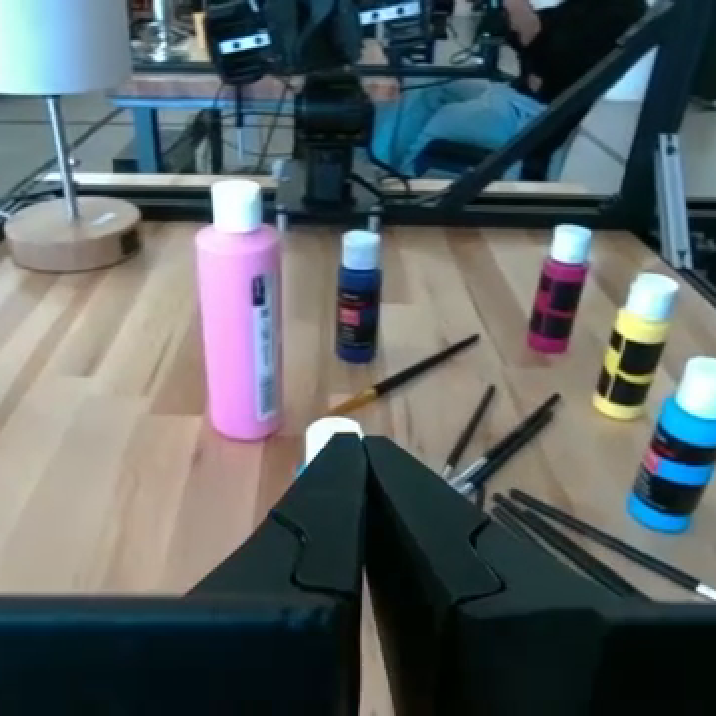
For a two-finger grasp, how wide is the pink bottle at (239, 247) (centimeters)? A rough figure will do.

5 cm

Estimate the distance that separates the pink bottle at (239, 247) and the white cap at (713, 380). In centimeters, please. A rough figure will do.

25 cm

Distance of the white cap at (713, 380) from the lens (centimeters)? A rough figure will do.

31 cm

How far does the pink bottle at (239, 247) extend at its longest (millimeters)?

163 mm

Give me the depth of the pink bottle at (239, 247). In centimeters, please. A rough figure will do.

36 cm

